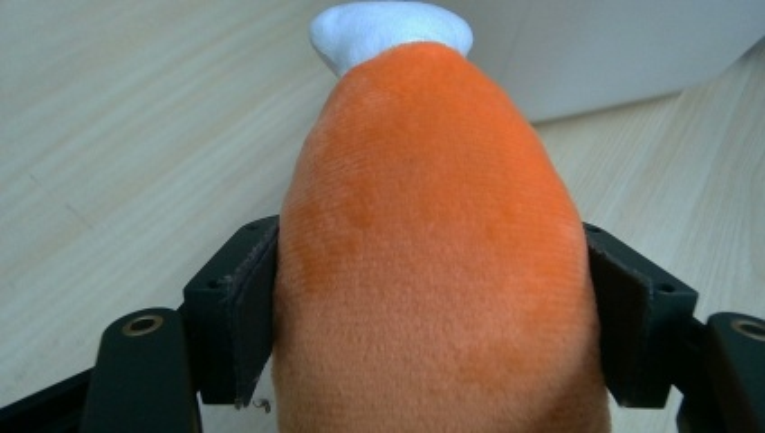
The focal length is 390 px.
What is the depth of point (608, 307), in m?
0.075
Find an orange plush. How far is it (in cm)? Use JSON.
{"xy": [433, 271], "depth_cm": 6.8}
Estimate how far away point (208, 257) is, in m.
0.165
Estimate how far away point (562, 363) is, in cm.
6.6
